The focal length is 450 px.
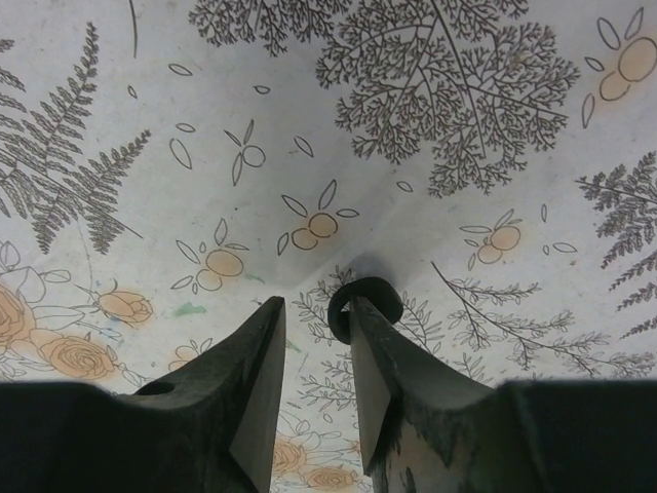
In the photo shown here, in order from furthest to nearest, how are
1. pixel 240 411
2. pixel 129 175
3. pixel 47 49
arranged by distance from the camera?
pixel 129 175 > pixel 47 49 > pixel 240 411

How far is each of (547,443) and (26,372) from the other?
0.212 metres

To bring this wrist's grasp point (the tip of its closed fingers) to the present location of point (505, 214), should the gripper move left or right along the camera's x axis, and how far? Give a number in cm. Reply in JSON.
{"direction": "right", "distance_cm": 6.1}

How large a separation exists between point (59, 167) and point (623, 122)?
0.163m

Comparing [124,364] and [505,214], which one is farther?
[124,364]

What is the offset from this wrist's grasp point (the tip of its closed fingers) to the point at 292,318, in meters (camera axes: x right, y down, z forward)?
(-0.010, 0.008, 0.019)

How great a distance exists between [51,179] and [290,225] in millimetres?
73

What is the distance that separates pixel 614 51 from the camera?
4.52 inches

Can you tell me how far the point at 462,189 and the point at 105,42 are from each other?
0.349 ft

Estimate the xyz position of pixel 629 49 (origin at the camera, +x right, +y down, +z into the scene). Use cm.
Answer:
(7.7, -5.0, 11.5)

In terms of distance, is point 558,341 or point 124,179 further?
point 558,341

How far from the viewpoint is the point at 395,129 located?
12.6 cm

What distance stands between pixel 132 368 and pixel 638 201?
7.72 inches

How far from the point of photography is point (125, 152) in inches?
4.99

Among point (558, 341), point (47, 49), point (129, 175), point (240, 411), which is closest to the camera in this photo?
point (240, 411)

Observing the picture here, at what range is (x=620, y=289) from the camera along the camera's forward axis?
16.4 cm

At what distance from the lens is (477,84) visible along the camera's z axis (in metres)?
0.119

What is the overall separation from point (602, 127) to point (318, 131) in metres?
0.081

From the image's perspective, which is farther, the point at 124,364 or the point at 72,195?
the point at 124,364

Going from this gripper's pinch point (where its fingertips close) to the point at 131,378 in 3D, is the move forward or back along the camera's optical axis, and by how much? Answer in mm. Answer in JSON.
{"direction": "forward", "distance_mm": 38}

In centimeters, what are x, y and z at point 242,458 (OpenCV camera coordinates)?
(-1.4, 3.4, 7.1)

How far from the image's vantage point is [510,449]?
33 mm

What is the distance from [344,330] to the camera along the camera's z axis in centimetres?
16.6

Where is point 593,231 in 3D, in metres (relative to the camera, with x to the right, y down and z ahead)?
(0.088, -0.005, 0.149)

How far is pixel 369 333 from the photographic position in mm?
107

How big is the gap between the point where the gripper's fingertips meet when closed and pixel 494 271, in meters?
0.064

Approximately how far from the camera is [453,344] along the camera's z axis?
0.180m
